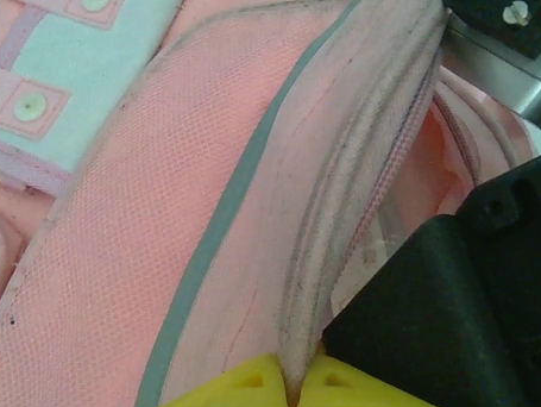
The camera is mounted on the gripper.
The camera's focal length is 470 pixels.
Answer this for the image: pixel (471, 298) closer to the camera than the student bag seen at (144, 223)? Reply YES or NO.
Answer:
YES
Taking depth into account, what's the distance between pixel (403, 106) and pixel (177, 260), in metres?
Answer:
0.095 m
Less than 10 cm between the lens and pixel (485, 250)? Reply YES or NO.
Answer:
YES
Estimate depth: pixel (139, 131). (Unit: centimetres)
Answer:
17.7 cm
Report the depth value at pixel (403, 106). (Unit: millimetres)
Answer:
102 mm
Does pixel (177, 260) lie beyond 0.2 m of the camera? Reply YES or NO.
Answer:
NO
